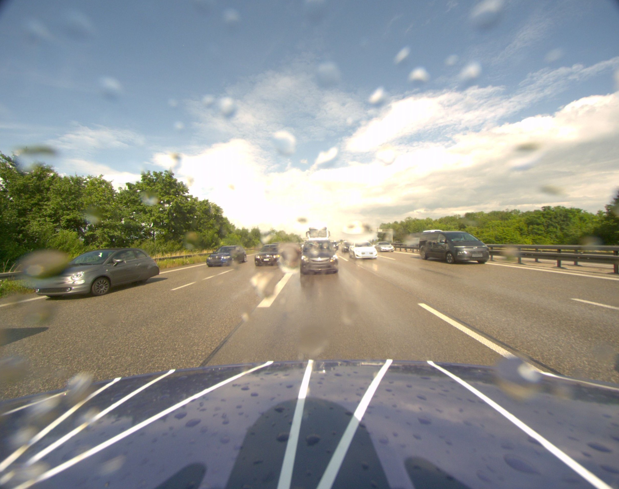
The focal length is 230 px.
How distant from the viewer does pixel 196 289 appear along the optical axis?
8653 millimetres

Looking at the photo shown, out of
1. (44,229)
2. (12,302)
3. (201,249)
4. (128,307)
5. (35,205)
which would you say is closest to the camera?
(128,307)

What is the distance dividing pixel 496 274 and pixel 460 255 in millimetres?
3265

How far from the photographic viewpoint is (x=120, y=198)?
24.1m

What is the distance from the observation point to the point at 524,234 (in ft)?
202

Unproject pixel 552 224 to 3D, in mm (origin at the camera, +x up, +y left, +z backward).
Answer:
(5208, -61984, -58396)

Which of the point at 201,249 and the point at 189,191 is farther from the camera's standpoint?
the point at 201,249

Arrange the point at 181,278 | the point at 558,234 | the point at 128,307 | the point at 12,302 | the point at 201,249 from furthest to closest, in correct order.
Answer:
1. the point at 558,234
2. the point at 201,249
3. the point at 181,278
4. the point at 12,302
5. the point at 128,307

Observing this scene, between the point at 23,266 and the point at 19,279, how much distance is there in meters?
3.32

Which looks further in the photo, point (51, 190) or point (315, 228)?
point (315, 228)

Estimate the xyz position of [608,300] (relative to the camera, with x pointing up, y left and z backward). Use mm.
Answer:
(-1359, -7303, -5576)

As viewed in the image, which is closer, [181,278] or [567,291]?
[567,291]

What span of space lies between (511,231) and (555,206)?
14.0 m

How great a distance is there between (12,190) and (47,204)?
70.6 inches

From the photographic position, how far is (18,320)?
559 cm

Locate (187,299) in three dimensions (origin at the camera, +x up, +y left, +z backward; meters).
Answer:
(-1.66, 3.73, -7.11)

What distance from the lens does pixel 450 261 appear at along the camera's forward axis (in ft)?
43.3

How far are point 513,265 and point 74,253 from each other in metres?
24.2

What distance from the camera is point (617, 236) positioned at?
88.9ft

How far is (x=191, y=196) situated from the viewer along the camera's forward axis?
22680 mm

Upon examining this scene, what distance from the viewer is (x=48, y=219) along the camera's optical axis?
16.4 meters

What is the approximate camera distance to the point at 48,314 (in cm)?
603

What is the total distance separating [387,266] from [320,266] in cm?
525
